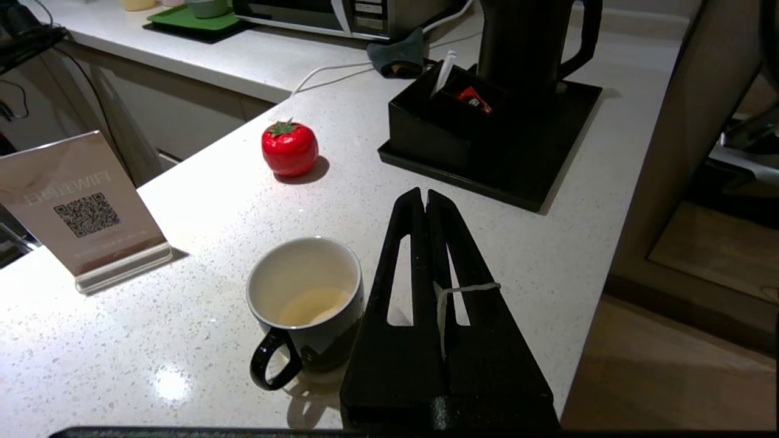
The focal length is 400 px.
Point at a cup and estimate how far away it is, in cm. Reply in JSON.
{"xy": [304, 286], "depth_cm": 35.9}
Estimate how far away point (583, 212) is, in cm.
47.3
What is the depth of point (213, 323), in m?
0.403
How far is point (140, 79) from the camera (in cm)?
108.9
